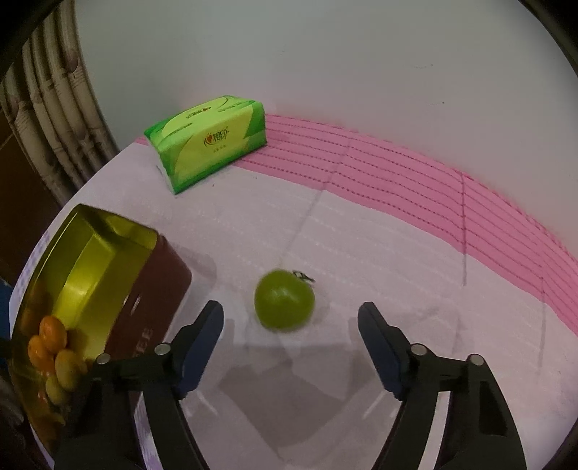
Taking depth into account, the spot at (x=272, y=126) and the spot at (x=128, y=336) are thirty-two centimetres apart.
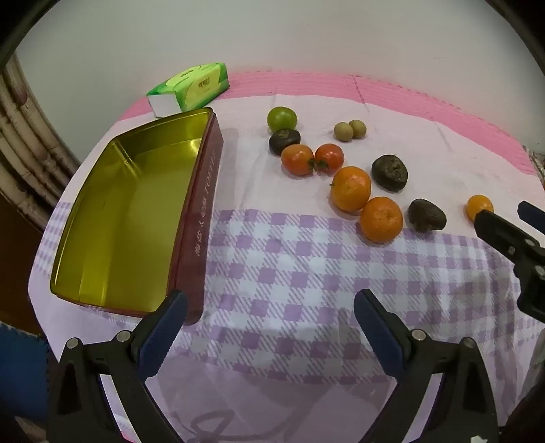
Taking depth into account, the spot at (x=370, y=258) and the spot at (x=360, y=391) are eleven centimetres apart.
